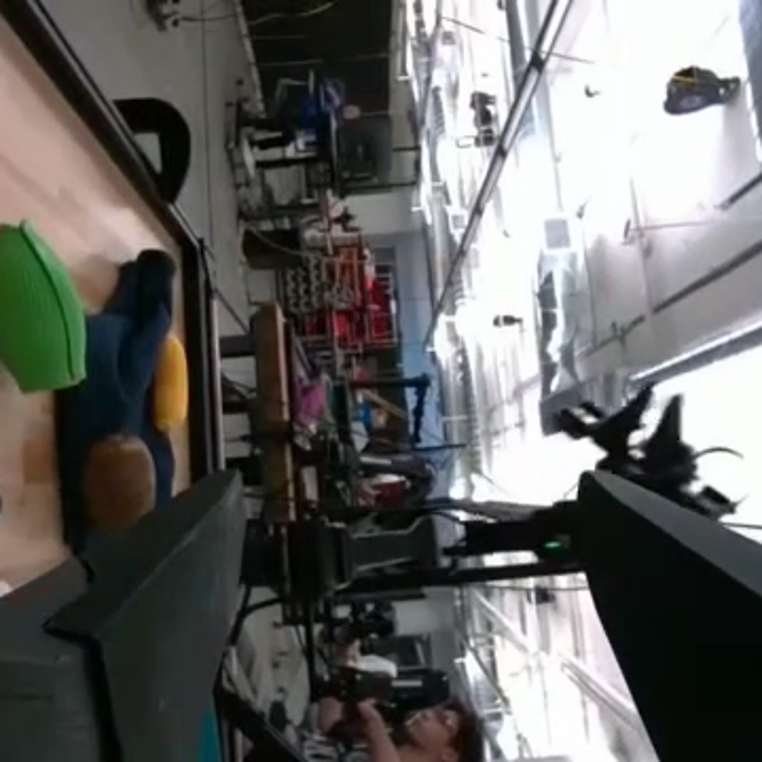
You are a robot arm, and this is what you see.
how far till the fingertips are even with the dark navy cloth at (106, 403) 33.2cm
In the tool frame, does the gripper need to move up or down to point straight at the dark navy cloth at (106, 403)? down
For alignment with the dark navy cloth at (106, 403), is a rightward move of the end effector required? no
